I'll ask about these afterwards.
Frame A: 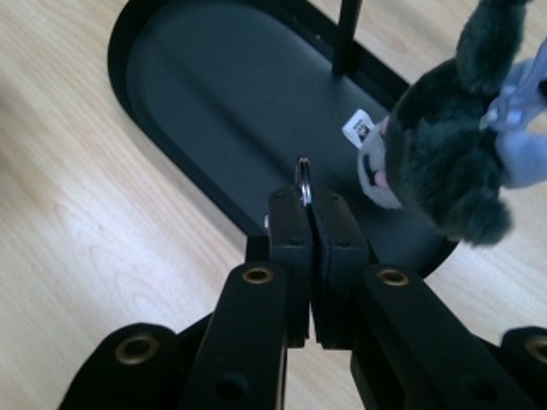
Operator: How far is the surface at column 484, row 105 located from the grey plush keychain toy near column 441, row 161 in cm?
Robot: 2.5
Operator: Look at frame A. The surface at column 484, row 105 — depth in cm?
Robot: 13.6
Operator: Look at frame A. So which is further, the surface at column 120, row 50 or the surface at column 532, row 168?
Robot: surface at column 120, row 50
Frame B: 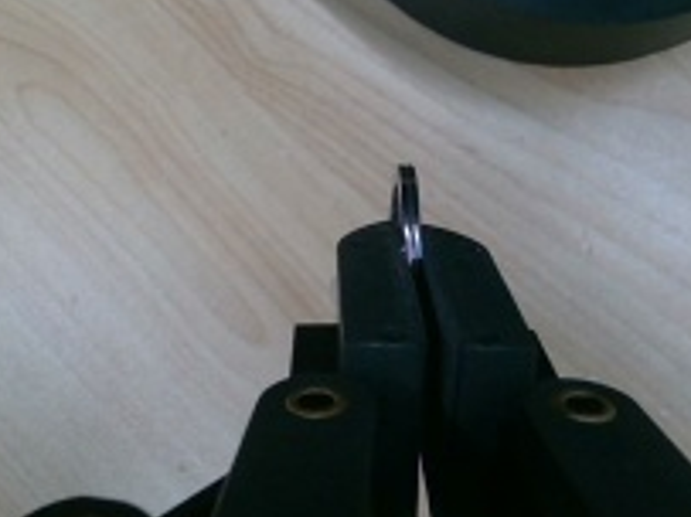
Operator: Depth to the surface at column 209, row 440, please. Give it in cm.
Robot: 20.0
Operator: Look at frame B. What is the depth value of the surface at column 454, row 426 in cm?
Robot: 7.9
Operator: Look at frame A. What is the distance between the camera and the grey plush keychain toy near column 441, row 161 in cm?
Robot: 14.2
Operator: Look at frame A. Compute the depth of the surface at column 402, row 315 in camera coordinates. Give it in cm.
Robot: 6.2
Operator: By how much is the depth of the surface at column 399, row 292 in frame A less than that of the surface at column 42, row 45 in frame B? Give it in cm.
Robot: 14.8
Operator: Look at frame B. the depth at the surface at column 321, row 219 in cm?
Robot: 20.5
